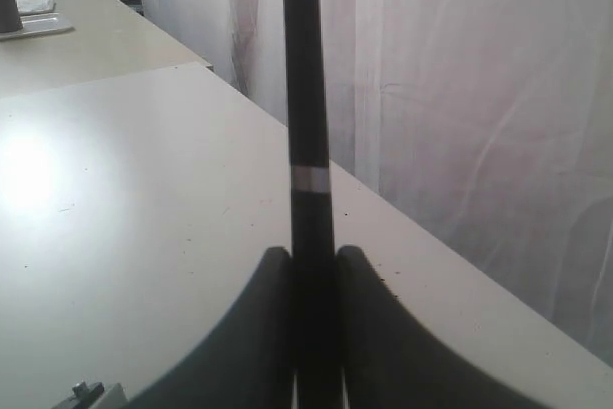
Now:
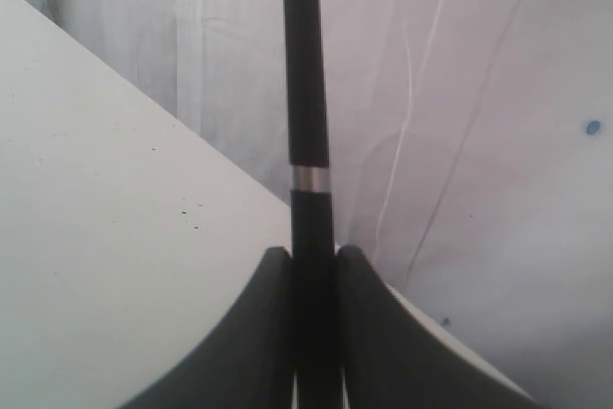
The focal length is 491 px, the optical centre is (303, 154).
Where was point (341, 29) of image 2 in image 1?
[536, 88]
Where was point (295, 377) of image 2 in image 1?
on the gripper
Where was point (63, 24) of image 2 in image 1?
[250, 95]
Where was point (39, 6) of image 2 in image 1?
[231, 81]
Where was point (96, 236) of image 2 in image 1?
hidden
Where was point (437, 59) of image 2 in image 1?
out of view
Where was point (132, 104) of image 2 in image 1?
hidden
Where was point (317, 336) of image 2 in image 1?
moved
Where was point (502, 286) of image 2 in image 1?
out of view
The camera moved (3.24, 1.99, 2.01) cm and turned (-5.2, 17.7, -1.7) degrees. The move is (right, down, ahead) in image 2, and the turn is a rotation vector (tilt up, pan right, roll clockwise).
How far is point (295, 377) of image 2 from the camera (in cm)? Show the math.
In image 1: it moves with the camera, so can't triangulate
Depth ≈ 10.6 cm
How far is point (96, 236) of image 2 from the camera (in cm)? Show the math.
In image 1: hidden, so can't triangulate
Depth ≈ 37.0 cm
